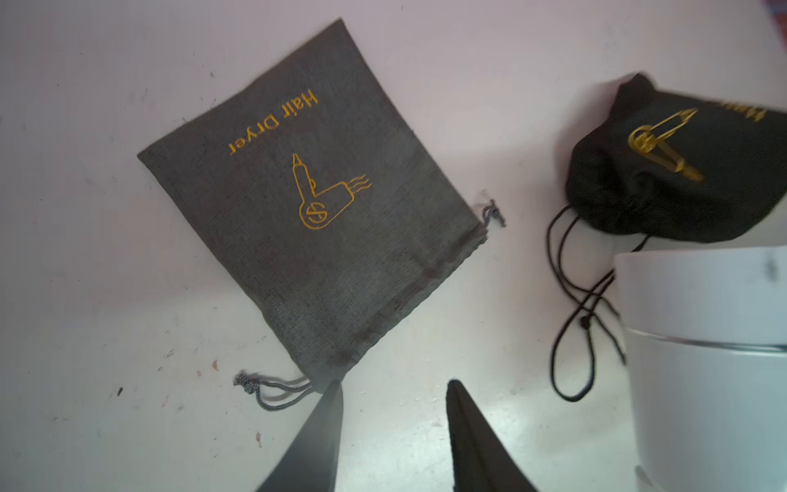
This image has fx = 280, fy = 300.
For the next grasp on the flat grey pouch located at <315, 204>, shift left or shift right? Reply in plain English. The flat grey pouch located at <315, 204> lies to the gripper's left.
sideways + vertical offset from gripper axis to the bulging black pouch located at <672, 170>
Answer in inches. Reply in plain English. Aligning the claw with the bulging black pouch located at <672, 170> in the gripper's frame takes 10.0 inches to the right and 1.1 inches up.
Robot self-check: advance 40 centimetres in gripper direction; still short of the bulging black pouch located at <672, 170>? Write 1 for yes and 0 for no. 0
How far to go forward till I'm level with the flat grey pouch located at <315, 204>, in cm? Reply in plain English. The forward offset of the flat grey pouch located at <315, 204> from the gripper's fingertips along the approach axis is 17.3 centimetres.
